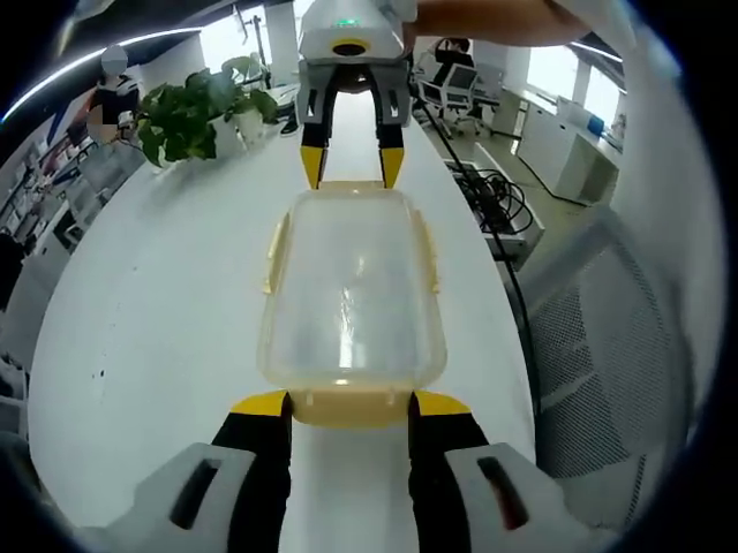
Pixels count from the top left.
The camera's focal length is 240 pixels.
Query: How much distance separates the camera from pixel (x=556, y=150)?
Result: Approx. 158.3 cm
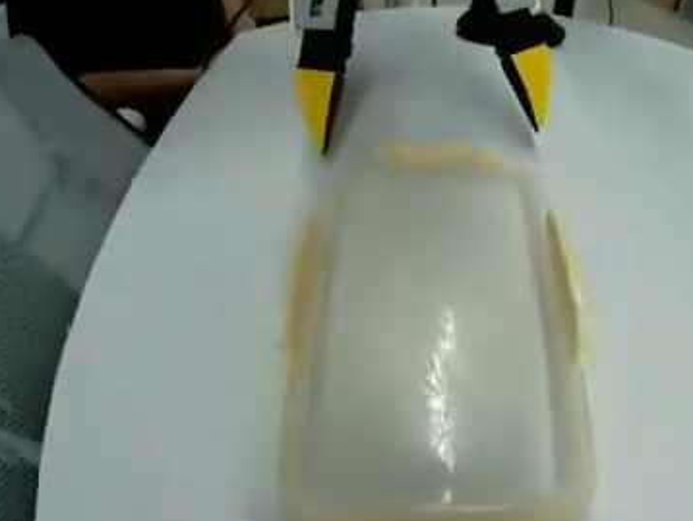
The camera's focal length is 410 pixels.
Query: How much distance separates the camera from pixel (x=587, y=184)?
Result: Approx. 20.2 cm
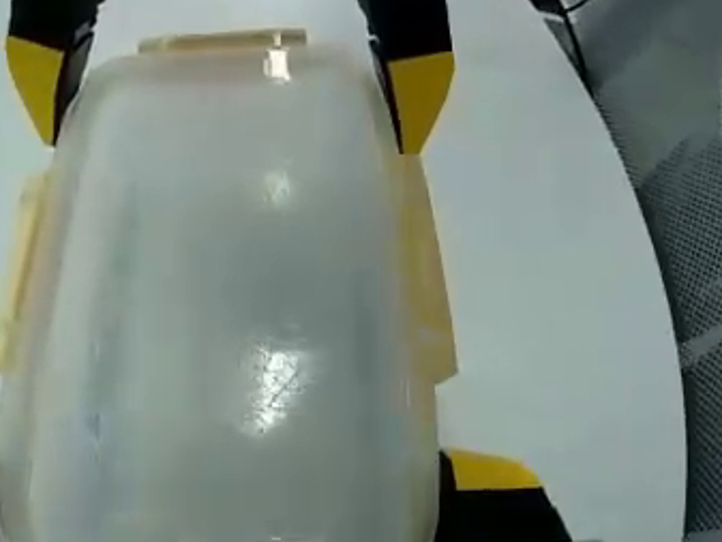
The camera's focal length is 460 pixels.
Query: How much distance separates the camera from pixel (x=585, y=37)?
Result: Approx. 28.2 cm
